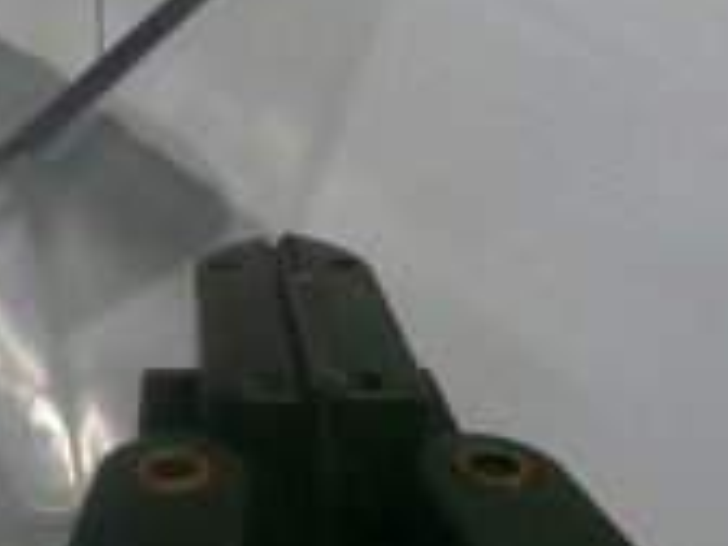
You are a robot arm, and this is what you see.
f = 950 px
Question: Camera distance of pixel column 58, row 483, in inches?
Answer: 4.4

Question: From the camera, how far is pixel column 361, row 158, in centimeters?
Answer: 16.2

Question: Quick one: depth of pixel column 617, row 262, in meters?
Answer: 0.164

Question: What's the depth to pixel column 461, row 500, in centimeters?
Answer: 7.0

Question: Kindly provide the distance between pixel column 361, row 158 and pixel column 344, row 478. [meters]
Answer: 0.092

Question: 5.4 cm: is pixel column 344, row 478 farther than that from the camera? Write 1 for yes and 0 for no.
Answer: 1

